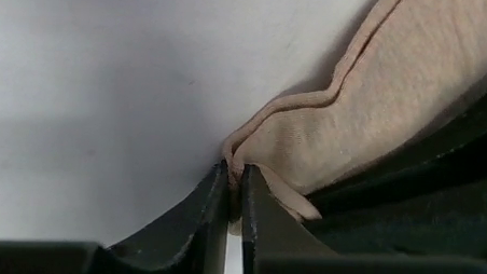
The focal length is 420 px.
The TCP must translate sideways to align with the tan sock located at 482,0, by 9.8 centimetres to the right.
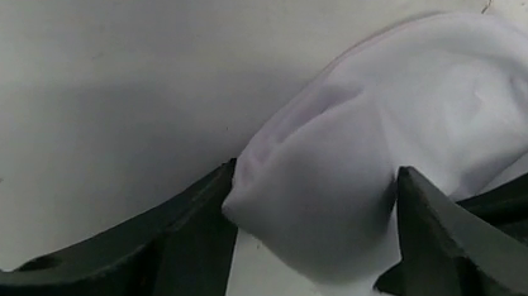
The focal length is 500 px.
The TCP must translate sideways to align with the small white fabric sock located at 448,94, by 4.6 centimetres to the right.
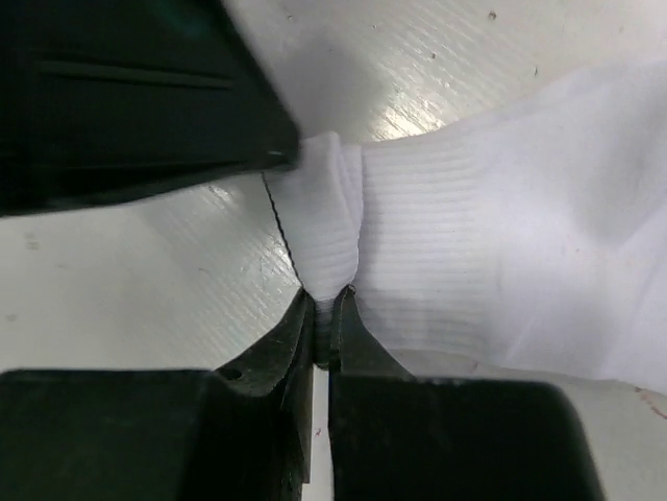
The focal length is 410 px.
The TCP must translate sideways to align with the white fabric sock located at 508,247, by 6.1 centimetres to the right.
